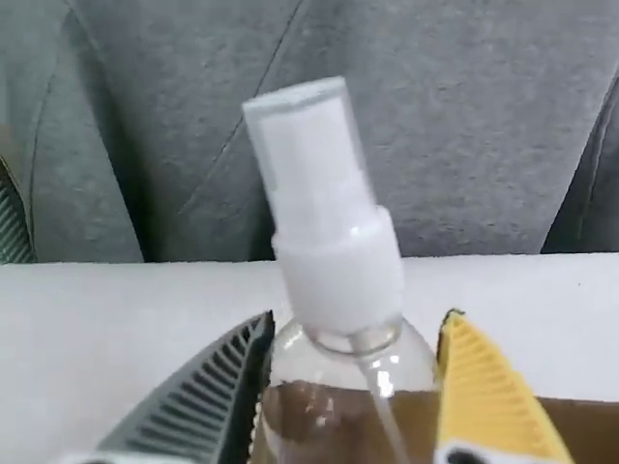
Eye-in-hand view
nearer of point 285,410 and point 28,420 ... point 285,410
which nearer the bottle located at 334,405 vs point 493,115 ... bottle located at 334,405
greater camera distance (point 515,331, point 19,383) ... point 515,331
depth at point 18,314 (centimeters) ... 24.1
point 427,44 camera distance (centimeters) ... 28.8
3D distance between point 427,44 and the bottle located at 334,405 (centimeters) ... 25.9
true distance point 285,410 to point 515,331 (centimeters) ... 18.8
